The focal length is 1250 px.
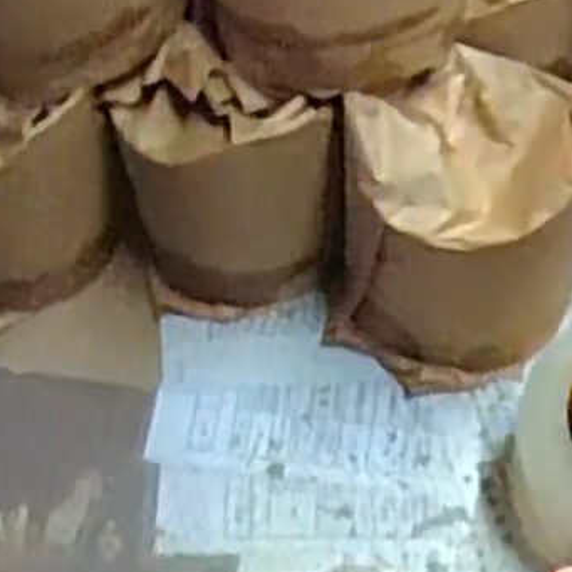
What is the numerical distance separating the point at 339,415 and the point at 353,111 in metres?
0.14

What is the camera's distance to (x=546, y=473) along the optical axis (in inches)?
20.01

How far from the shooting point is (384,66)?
1.581 feet

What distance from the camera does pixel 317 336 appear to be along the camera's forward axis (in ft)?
1.85

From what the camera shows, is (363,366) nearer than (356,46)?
No

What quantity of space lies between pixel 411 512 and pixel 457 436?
4.0cm

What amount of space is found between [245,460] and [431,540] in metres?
0.09

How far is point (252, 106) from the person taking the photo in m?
0.51

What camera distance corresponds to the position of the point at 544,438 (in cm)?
51.2

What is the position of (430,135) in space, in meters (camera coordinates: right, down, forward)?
(0.057, -0.059, 0.493)

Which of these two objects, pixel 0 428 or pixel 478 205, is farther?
pixel 0 428

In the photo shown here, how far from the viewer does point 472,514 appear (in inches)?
20.19

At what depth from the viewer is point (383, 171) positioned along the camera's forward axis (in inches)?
19.11

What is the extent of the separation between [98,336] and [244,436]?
86mm

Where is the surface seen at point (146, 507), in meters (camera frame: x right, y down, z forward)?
(-0.058, 0.093, 0.522)

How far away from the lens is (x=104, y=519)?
520 mm

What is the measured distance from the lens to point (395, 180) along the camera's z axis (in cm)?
48.5

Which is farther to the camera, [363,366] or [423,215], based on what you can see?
[363,366]

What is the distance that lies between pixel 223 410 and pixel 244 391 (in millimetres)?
12

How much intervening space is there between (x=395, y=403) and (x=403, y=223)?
9.6cm

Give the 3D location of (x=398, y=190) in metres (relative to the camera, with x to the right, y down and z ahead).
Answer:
(0.043, -0.037, 0.485)
